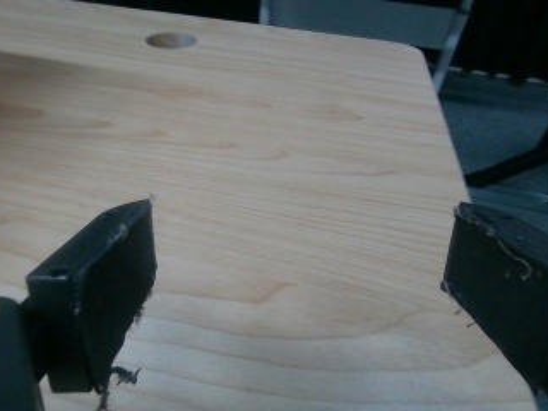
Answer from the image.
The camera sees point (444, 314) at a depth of 15.8 centimetres.
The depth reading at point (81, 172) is 20.5 centimetres.
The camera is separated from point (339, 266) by 17.2 centimetres.
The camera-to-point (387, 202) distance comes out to 20.9 centimetres.
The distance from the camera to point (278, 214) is 19.4 centimetres.
